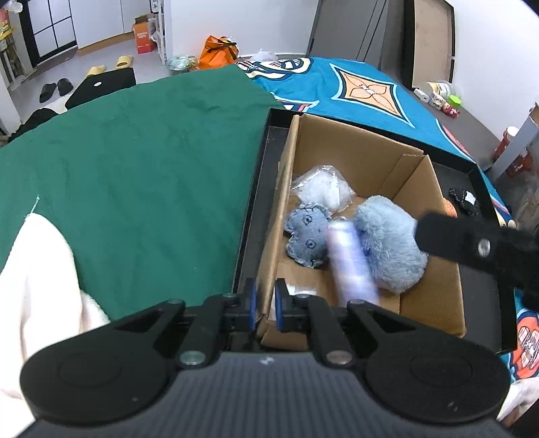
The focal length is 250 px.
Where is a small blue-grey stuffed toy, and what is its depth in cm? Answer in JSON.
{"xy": [306, 236], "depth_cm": 23.3}
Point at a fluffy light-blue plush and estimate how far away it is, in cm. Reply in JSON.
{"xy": [387, 245], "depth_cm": 18.3}
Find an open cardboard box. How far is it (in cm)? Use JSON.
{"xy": [356, 148], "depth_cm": 23.6}
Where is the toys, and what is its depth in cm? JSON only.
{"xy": [350, 266], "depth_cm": 18.6}
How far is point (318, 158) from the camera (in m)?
0.256
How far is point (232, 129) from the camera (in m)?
0.348
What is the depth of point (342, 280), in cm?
18.5
